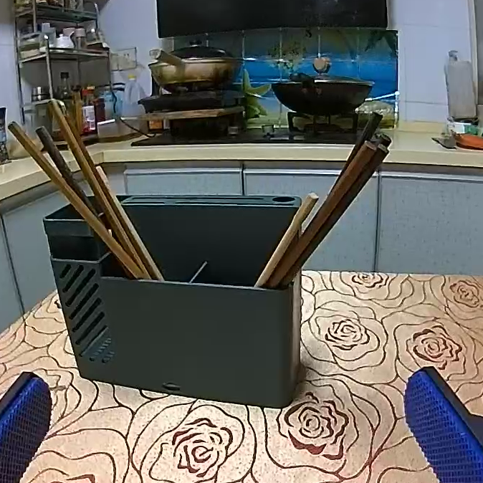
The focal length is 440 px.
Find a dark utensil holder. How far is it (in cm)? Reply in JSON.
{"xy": [221, 338], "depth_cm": 34.5}
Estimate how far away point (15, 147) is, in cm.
131.5
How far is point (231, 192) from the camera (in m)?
1.221
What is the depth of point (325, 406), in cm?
35.6
